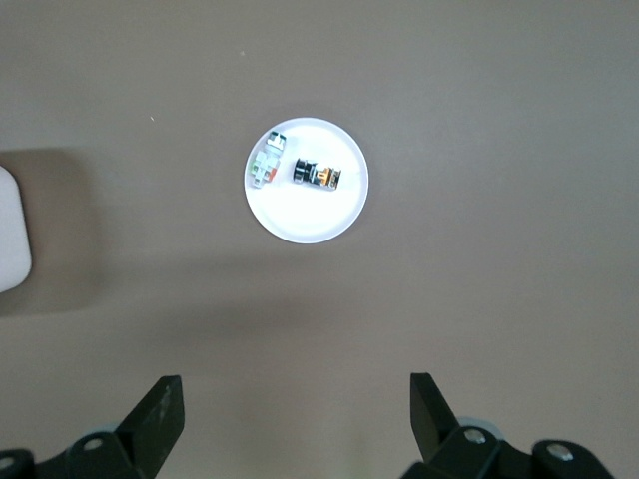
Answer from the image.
the plate measured width	18.5 cm
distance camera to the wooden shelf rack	Not visible
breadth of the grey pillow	No grey pillow in view
